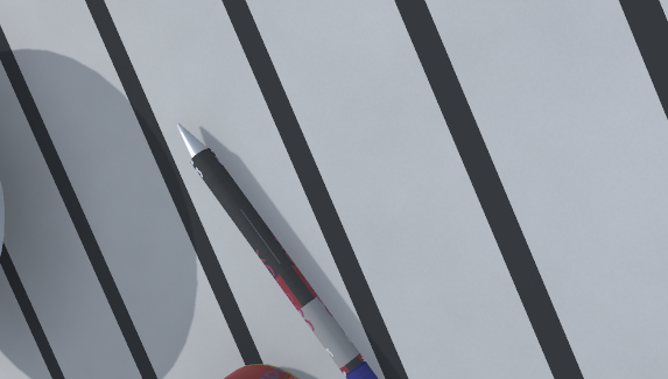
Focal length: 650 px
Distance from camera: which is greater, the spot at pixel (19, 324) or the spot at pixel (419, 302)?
spot at pixel (19, 324)
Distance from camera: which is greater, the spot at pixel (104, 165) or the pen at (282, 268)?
spot at pixel (104, 165)
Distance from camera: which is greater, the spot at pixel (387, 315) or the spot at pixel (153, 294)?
spot at pixel (153, 294)
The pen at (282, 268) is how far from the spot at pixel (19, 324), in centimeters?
15.8
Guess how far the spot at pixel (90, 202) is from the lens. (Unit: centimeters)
26.8
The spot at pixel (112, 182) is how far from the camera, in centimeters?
25.9
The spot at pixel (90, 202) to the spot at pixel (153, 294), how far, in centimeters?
4.5
